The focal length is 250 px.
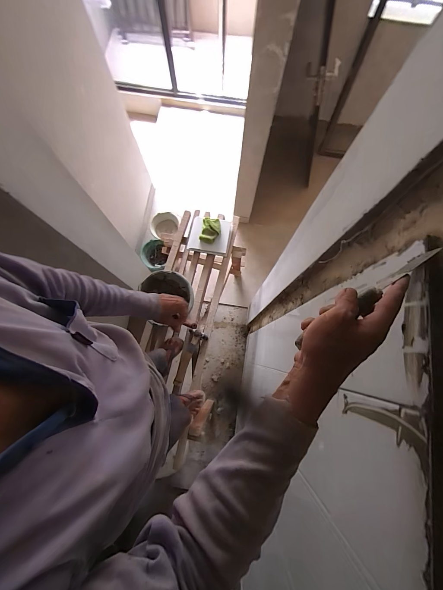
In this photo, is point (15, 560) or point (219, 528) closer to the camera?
point (15, 560)

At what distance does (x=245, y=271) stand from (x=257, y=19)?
145.7 cm

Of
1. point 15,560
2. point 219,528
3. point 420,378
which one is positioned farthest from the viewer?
point 420,378

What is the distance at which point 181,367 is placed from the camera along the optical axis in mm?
1262

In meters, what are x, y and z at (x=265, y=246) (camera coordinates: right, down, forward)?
(0.347, -0.381, 2.015)

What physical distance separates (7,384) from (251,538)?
24.1 centimetres

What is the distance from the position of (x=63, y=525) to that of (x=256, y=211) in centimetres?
230.3

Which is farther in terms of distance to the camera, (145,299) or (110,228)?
(110,228)

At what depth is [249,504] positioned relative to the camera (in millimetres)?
228

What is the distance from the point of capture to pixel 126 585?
197 mm

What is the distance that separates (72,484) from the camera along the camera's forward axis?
0.664ft

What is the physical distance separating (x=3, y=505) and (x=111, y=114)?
1616mm

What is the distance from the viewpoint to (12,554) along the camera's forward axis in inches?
5.88

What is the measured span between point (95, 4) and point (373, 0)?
1.945 meters

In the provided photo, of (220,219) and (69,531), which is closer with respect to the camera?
(69,531)

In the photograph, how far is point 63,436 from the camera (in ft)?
0.727

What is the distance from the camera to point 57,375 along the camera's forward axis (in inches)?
8.57

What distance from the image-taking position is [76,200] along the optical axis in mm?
756

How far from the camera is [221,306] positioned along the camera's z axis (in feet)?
6.880

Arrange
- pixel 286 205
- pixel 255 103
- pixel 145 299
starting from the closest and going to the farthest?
1. pixel 145 299
2. pixel 255 103
3. pixel 286 205

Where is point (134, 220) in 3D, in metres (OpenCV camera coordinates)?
(-0.630, -0.542, 1.852)

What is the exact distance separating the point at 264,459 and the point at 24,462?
0.626ft

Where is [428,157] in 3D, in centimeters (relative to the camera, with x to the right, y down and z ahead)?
(24.5, -16.3, 30.1)
